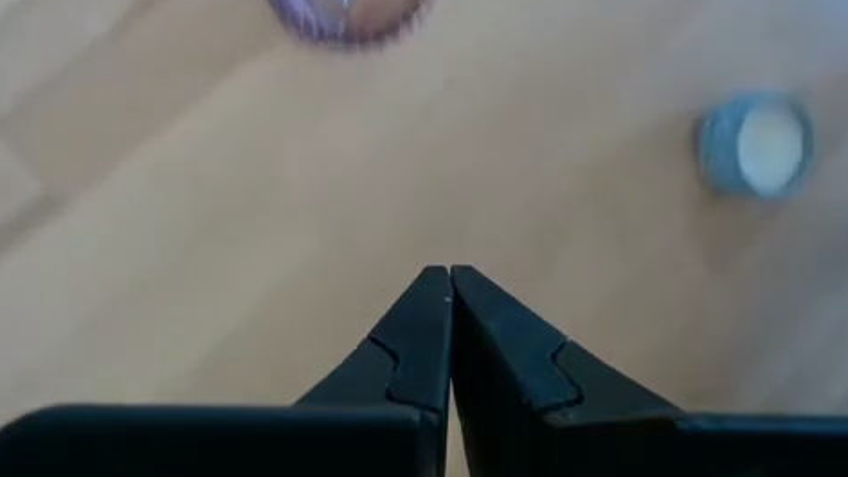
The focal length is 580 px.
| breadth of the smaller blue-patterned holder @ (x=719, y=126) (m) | 0.068 |
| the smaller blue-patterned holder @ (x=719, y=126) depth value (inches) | 13.2 |
